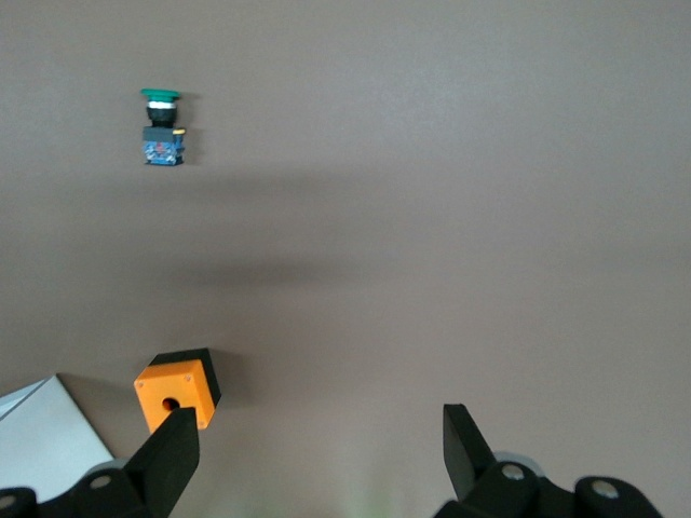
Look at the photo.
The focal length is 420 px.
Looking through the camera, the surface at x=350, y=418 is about 57.9 centimetres away.
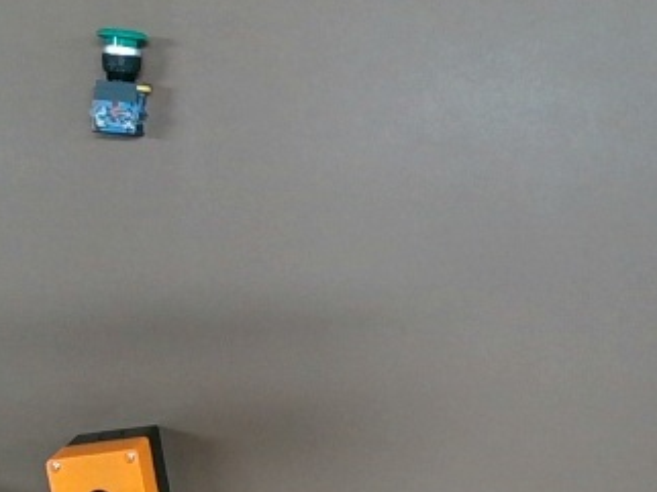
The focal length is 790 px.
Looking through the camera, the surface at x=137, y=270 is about 64.4 centimetres away.
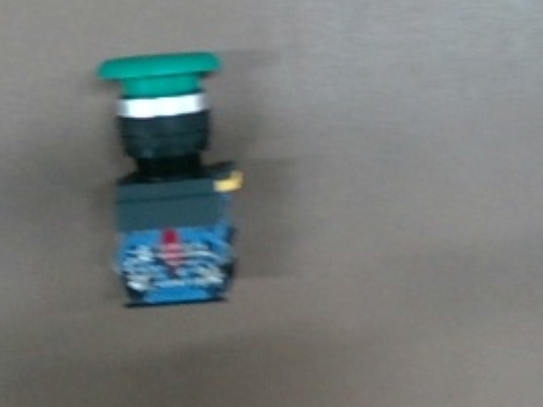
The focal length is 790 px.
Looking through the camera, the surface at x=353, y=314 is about 27.4 centimetres away.
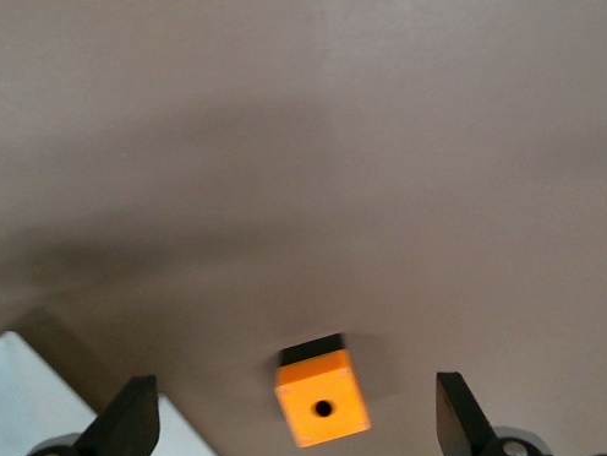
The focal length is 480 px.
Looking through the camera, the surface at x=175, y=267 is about 48.9 centimetres away.
